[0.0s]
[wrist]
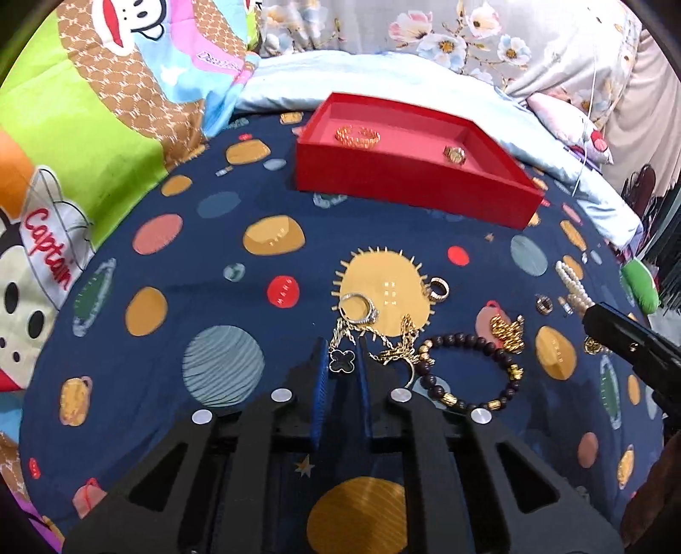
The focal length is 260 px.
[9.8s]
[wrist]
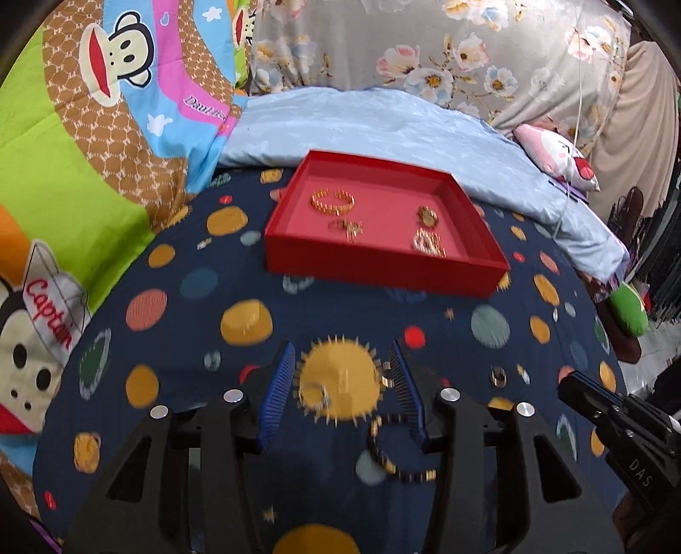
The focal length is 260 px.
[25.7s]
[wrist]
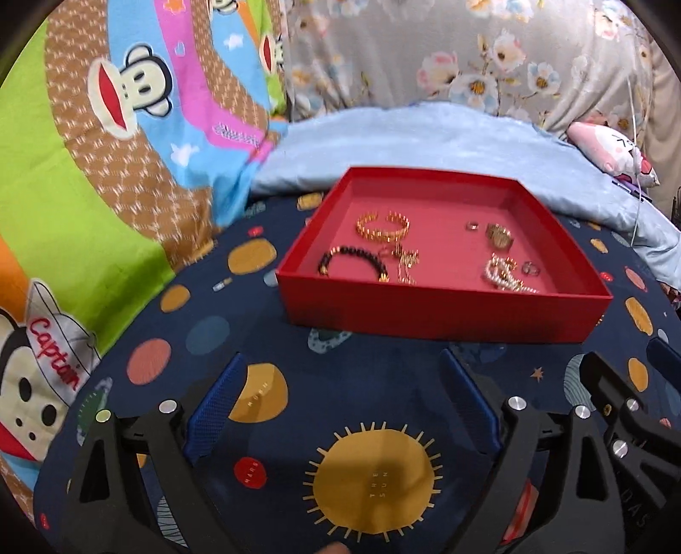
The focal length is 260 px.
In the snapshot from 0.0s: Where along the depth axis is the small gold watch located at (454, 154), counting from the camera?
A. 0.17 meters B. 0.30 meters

B.

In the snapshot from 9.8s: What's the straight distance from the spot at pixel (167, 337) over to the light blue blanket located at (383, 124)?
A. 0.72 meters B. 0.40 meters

A.

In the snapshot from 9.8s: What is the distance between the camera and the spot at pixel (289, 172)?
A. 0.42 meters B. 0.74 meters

A.

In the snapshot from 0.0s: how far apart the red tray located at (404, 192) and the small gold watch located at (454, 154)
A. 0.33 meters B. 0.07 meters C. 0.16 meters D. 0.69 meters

C.

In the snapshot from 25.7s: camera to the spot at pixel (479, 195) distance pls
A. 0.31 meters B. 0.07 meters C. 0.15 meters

A.

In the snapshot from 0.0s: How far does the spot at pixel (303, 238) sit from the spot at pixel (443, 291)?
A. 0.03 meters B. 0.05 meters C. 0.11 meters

C.

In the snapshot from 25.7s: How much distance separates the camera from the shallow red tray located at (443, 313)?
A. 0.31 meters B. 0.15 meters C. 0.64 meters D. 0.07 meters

B.

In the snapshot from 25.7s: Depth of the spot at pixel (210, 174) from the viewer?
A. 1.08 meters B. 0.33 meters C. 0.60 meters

B.

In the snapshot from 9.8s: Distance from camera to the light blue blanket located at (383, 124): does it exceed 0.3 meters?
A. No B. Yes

B.

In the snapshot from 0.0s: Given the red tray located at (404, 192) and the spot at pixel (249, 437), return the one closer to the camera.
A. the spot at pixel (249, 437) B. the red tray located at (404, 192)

A.

